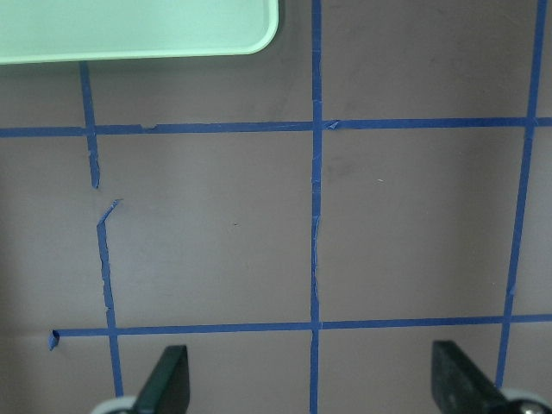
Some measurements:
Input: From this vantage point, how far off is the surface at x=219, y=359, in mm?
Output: about 495 mm
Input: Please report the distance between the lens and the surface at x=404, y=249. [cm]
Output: about 47 cm
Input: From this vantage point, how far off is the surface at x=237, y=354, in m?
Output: about 0.49 m
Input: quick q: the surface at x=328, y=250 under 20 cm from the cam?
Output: no
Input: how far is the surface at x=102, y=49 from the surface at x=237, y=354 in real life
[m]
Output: about 0.38 m
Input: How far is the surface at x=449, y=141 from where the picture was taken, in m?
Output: about 0.45 m
